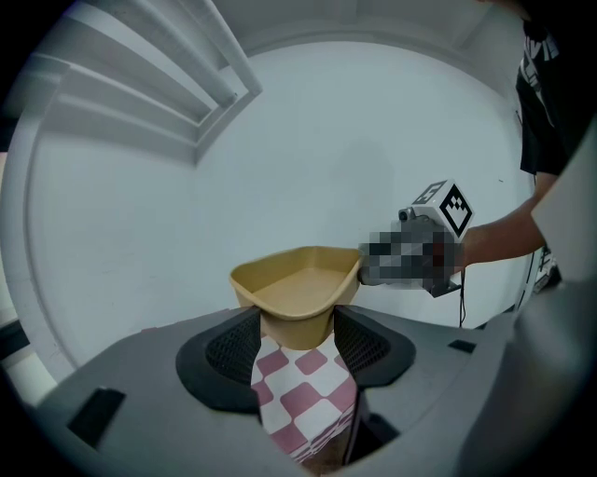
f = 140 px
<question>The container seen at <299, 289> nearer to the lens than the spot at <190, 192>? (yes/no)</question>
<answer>Yes.</answer>
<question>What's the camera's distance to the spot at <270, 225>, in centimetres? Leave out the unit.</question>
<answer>78.1</answer>
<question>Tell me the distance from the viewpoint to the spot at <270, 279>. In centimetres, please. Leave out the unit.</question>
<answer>15.0</answer>
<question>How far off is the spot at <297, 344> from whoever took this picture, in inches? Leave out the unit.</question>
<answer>3.6</answer>
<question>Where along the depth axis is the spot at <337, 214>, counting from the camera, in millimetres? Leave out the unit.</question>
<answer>708</answer>
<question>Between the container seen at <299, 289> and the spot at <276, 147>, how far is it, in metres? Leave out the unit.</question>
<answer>0.804</answer>
